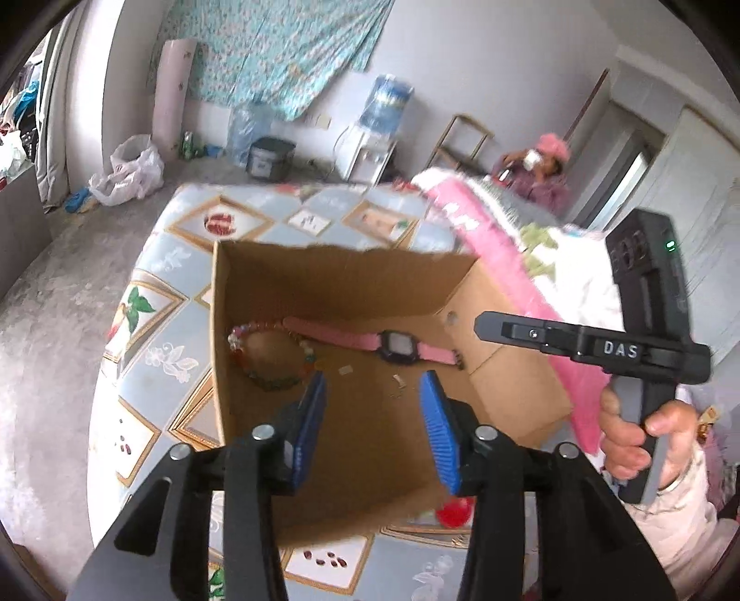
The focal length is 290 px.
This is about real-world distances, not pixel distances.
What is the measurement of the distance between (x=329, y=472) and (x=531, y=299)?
0.469 m

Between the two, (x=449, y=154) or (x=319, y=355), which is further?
(x=449, y=154)

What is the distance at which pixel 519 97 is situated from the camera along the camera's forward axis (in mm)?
1462

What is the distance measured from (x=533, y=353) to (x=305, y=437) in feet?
0.851

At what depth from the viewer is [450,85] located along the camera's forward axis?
1404 millimetres

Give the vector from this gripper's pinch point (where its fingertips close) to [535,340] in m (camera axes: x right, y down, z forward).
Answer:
(0.095, -0.019, 0.012)

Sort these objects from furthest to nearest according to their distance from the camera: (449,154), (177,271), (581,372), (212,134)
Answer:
(449,154), (212,134), (581,372), (177,271)

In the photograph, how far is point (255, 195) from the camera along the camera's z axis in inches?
17.42

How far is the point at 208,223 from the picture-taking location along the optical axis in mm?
357

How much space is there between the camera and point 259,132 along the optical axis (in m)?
1.314

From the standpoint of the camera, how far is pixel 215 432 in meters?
0.202

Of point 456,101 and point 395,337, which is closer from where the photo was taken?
point 395,337

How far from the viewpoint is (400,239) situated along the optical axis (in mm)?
505

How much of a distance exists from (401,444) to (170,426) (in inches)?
8.60

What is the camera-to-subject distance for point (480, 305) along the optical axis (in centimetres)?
32.8

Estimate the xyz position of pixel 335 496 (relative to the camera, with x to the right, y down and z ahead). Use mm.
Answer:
(-31, 160, 208)

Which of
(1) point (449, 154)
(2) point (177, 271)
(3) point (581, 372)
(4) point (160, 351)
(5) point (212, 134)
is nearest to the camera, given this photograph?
(4) point (160, 351)

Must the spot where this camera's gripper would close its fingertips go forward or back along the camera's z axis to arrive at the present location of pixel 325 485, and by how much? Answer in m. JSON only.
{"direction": "forward", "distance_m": 0.082}

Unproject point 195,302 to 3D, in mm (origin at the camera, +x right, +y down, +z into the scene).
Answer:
(-193, -11, 273)

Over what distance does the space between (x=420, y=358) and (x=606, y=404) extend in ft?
0.707

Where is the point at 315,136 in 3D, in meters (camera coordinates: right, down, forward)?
(-0.356, -1.145, 1.572)

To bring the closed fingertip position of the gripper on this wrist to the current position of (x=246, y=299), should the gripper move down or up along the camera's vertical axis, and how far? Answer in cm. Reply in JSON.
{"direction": "up", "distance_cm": 4.7}

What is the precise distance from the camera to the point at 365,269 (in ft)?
0.913

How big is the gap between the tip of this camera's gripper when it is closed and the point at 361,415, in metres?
0.152

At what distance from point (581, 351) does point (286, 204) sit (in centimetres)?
47.2

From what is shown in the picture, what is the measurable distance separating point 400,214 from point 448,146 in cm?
168.1
